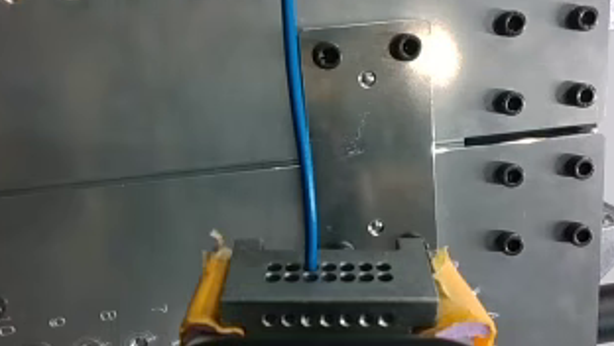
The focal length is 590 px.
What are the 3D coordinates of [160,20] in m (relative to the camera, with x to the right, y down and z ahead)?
(-0.053, -0.055, 0.217)

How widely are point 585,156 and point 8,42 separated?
22.6 centimetres

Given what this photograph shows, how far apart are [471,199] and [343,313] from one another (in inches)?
6.05

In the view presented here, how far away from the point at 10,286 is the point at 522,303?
0.695 ft

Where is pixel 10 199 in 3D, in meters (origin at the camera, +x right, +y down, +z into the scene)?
(-0.111, 0.010, 0.226)

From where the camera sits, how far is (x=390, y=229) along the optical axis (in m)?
0.239

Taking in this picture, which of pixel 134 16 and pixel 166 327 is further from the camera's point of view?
pixel 166 327

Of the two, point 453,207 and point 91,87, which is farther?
point 453,207

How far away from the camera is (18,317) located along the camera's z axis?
0.236 metres

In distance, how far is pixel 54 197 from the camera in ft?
0.745

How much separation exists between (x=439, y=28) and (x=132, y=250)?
148 mm

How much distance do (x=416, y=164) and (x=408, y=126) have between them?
1.5cm

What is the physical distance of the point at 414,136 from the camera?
23.2 centimetres

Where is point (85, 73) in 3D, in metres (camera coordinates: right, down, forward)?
(-0.080, -0.036, 0.218)

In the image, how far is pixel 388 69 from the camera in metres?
0.225

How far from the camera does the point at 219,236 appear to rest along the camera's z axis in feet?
0.778

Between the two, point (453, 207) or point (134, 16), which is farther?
point (453, 207)

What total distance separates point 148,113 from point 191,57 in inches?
1.03

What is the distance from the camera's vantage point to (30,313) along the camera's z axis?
23.6cm

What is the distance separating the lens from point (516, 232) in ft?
0.817

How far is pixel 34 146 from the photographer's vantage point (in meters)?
0.222
